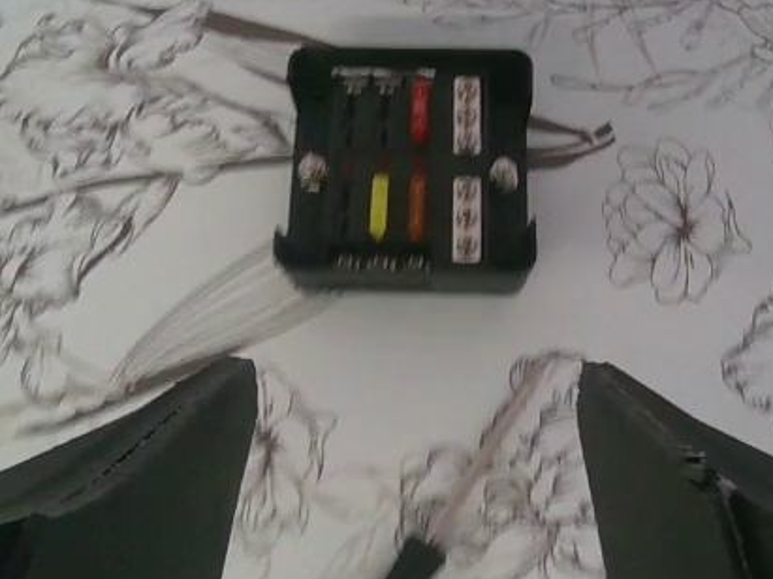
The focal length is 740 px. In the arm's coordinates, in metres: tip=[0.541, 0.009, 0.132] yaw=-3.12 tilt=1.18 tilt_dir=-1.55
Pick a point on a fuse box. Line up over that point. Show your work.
Fuse box: pixel (407, 200)
Going straight down, the gripper lands at: (411, 439)
Offset right in the picture ≈ -0.001 m
Offset up in the picture ≈ 0.079 m
Picture right, in the arm's axes = (cos(yaw), sin(yaw)) = (cos(-3.12), sin(-3.12)) = (-1.000, -0.022)
Picture up, in the arm's axes = (-sin(yaw), cos(yaw)) = (0.022, -1.000)
Move = offset right × picture right + offset up × picture up = -0.001 × (-1.000, -0.022) + 0.079 × (0.022, -1.000) = (0.003, -0.079) m
Target = tip + move = (0.541, 0.009) + (0.003, -0.079) = (0.544, -0.070) m
Distance to move = √(0.003² + (-0.079)²) = 0.079 m
Lined up before the move (within 0.02 m)? 0.079 ≥ 0.02, so no
